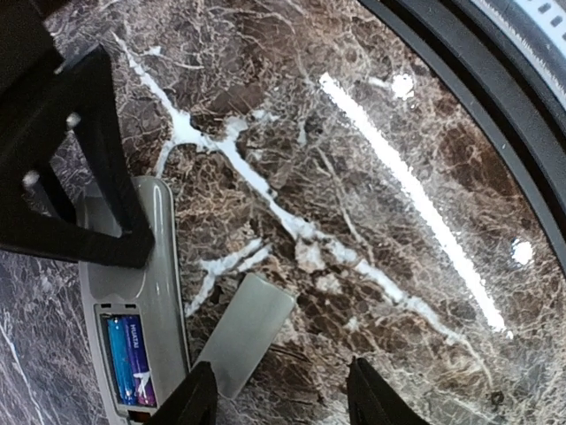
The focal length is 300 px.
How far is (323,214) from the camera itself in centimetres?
12.4

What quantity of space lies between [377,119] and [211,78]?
82mm

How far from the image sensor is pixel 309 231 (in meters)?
0.124

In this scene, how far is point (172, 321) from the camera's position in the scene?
4.68 inches

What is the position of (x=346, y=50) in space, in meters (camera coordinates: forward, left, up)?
(0.127, -0.033, 0.077)

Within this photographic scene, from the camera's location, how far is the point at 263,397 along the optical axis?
0.401ft

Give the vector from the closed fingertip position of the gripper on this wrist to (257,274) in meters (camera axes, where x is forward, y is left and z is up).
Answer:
(0.034, 0.010, 0.029)

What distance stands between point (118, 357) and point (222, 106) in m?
0.125

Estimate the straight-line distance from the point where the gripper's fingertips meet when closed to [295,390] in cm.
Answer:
3.8

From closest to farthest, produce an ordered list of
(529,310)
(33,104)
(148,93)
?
1. (33,104)
2. (529,310)
3. (148,93)

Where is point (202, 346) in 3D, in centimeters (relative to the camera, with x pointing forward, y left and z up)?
(12.9, 3.4, -6.2)

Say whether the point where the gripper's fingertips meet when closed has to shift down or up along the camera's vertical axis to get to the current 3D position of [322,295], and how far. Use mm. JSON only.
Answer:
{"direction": "up", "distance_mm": 20}

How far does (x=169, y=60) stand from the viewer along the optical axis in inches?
5.68

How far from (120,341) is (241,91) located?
0.416ft

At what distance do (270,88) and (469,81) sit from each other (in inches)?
3.79

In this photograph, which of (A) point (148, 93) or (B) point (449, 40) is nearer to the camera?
(B) point (449, 40)

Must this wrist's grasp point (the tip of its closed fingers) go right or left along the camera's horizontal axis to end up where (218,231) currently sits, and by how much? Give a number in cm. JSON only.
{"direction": "left", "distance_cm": 2.7}

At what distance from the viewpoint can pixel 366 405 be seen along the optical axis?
70 millimetres

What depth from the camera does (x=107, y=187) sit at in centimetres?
9.7

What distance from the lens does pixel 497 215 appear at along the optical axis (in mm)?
109

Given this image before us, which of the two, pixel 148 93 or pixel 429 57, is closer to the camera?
pixel 429 57

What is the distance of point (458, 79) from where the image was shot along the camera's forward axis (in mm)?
116

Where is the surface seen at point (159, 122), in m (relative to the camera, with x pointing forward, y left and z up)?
(0.142, 0.059, 0.046)

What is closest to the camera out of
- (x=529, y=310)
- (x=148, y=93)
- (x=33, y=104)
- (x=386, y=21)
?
(x=33, y=104)

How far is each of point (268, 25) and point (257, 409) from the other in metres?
0.189

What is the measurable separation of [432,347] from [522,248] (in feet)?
0.200

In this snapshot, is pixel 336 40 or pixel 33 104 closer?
pixel 33 104
